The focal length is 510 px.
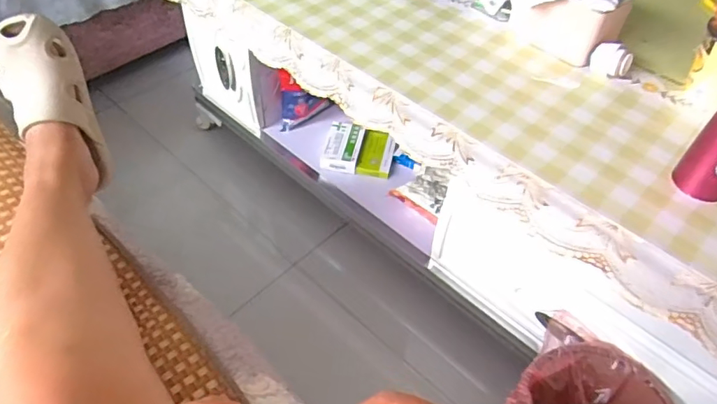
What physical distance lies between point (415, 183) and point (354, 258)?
0.887 feet

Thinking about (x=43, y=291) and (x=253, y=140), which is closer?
(x=43, y=291)

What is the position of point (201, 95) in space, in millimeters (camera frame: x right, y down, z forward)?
(-429, -291, 1383)

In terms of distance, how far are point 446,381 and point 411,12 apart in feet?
2.690

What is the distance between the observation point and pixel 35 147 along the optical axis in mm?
671

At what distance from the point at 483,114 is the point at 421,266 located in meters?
0.420

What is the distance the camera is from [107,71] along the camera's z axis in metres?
1.524

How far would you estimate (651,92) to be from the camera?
0.806 metres

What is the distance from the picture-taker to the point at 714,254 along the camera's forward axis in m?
0.594

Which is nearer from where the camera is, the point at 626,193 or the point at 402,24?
the point at 626,193

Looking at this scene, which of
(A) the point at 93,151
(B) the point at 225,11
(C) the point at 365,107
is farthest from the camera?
(B) the point at 225,11

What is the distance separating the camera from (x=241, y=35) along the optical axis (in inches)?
40.59

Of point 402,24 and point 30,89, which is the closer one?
point 30,89

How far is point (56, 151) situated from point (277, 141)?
2.094 ft

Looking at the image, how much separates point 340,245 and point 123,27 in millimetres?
921

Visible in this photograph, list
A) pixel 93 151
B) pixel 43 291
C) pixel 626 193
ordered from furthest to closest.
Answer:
pixel 93 151, pixel 626 193, pixel 43 291

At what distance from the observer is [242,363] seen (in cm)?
56.3

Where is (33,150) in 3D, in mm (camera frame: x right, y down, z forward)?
(-431, -68, 671)

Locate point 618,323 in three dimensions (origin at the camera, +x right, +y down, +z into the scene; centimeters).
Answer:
(41.0, 19.3, 80.0)

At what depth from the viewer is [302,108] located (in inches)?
48.15

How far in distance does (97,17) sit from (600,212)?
1.363 m

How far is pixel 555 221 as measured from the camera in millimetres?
693

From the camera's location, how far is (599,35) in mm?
800
